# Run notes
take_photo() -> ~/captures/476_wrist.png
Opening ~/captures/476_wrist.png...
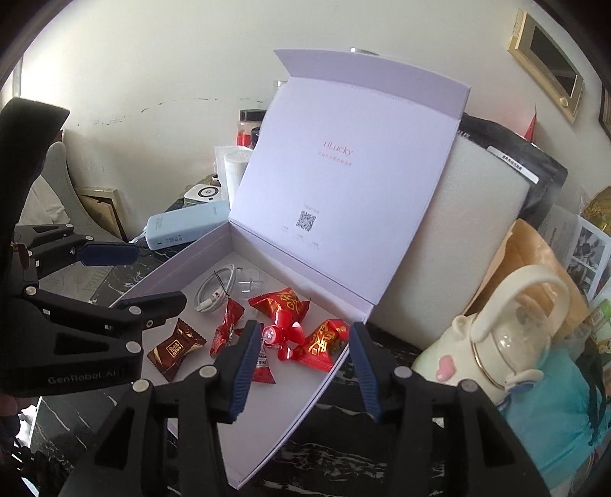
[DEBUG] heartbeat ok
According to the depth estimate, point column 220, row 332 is 9.4 in from the camera.
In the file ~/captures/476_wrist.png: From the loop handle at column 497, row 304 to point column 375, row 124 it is 8.2 in.
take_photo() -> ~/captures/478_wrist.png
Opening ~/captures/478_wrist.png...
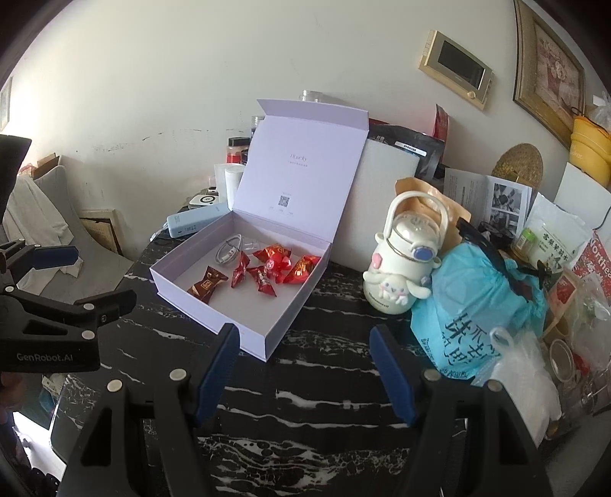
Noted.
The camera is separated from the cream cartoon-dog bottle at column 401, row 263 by 12.1 in.
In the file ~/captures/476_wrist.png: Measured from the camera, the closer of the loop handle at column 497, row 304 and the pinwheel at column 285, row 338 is the loop handle.
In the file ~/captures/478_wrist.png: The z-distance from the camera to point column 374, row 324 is 14.1 in.
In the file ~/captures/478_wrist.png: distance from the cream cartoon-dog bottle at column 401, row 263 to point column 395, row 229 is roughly 1.9 in
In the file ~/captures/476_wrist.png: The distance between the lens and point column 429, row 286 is 9.1 in.
